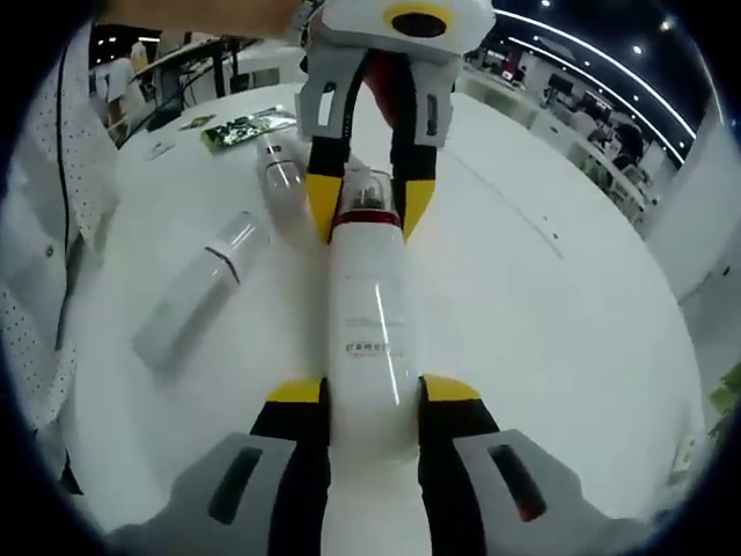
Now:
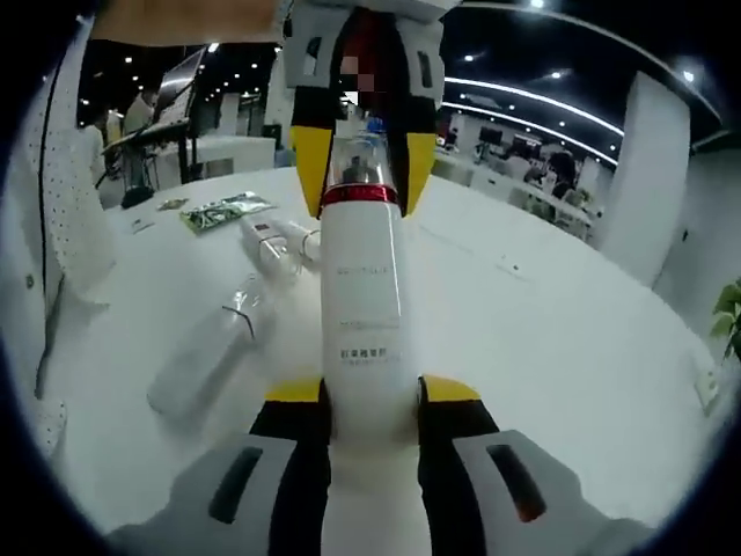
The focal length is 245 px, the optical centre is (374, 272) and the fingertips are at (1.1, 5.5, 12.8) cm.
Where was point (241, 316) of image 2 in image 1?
[226, 262]
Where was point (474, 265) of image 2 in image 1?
[507, 220]
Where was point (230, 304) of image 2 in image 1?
[221, 244]
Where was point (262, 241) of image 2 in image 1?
[271, 166]
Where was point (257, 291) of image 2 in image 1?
[253, 223]
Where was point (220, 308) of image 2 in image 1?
[207, 251]
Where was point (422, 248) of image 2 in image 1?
[456, 188]
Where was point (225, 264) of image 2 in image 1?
[234, 187]
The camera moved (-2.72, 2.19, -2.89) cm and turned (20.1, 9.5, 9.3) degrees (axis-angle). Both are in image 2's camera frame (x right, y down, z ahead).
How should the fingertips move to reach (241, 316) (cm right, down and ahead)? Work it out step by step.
Match in image 1: (226, 262)
Lens distortion: too large to triangulate
Depth by eye ≈ 13.8 cm
Right of the camera ≈ -8.5 cm
Down from the camera ≈ 2.8 cm
From the fingertips = (right, down, depth) - fingertips = (-8.5, 2.8, 13.8) - (1.1, 5.5, 12.8) = (-9.6, -2.7, 1.0) cm
Between the fingers? no
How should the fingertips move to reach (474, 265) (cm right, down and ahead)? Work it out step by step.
Match in image 1: (507, 220)
Lens distortion: too large to triangulate
Depth by eye ≈ 30.8 cm
Right of the camera ≈ 13.2 cm
Down from the camera ≈ -0.9 cm
From the fingertips = (right, down, depth) - fingertips = (13.2, -0.9, 30.8) - (1.1, 5.5, 12.8) = (12.1, -6.4, 18.0) cm
Between the fingers? no
